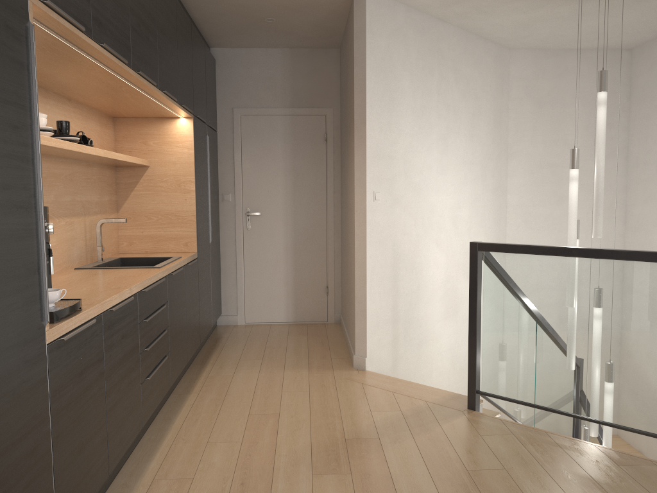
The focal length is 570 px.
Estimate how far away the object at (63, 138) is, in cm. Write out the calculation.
Endpoints: (50, 137), (79, 138)
Real span ≈ 15.7 cm
Apparent span = √((79 − 50)² + (138 − 137)²) = 29 px
Depth = focal length × real span / apparent span = 570 × 15.7 / 29 = 308.6 cm
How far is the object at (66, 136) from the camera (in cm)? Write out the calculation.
Endpoints: (51, 136), (79, 137)
Real span ≈ 14.8 cm
Apparent span = √((79 − 51)² + (137 − 136)²) = 28 px
Depth = focal length × real span / apparent span = 570 × 14.8 / 28 = 301.3 cm
